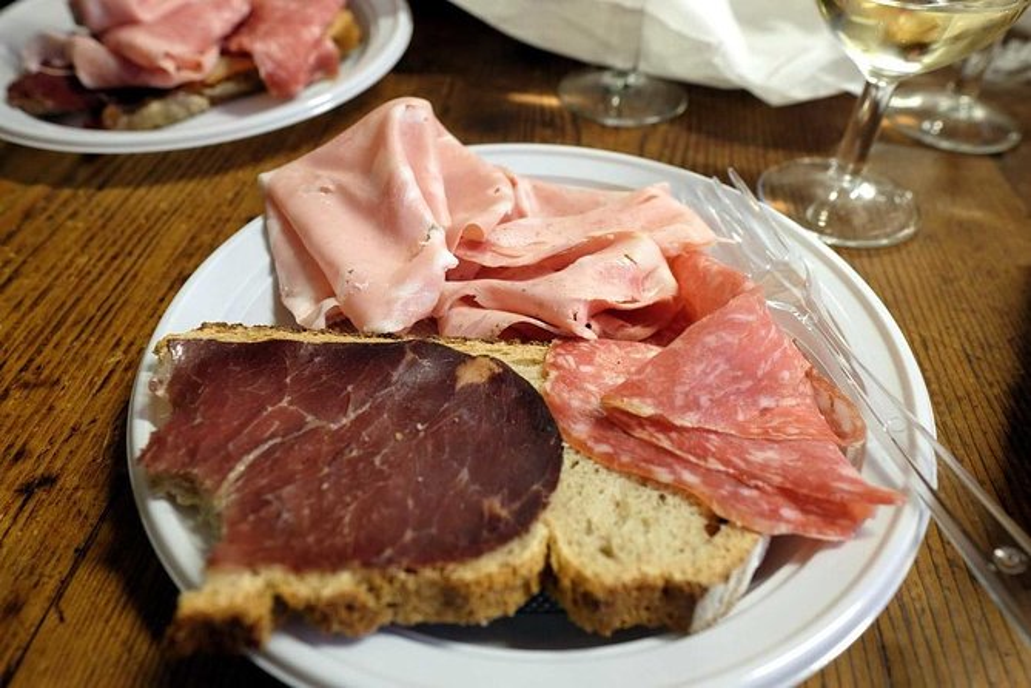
Tell me if the pink mortadella slice near x=378, y=219 would slide into a 0.05 m opening without touching the sides. (yes/no)
no
Which is the far one, the dark cured meat near x=356, y=451 or the pink mortadella slice near x=378, y=219?
The farther one is the pink mortadella slice.
What's the span of the slice of bread near x=561, y=551 along its longest direction (m)?
0.139 m end to end.
